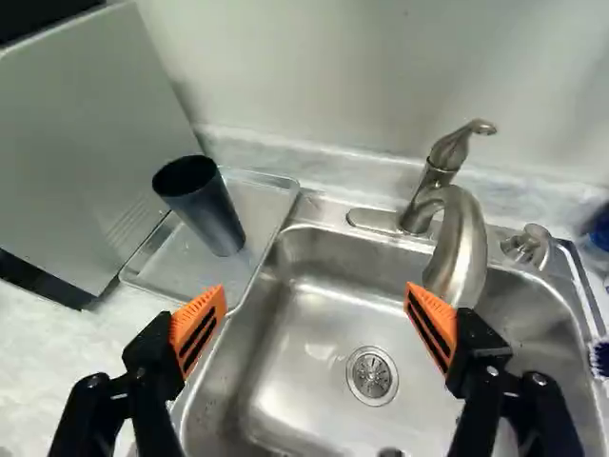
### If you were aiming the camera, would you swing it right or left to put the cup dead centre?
left

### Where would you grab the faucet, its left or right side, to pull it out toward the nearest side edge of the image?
right

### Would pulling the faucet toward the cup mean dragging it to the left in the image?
yes

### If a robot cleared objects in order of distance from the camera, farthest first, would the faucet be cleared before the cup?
no

